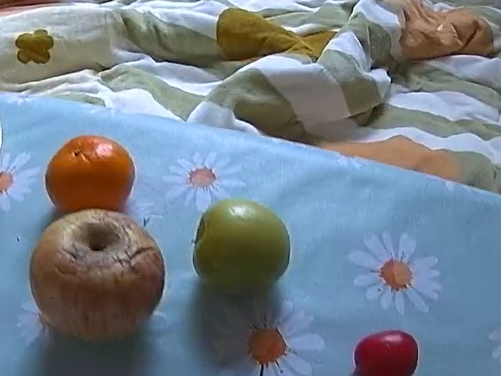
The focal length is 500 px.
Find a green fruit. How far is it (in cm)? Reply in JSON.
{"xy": [242, 240], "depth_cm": 26.1}
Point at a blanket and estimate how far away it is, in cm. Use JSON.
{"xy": [220, 14], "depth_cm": 71.5}
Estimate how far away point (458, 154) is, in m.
0.548
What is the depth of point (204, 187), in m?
0.342
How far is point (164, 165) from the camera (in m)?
0.356
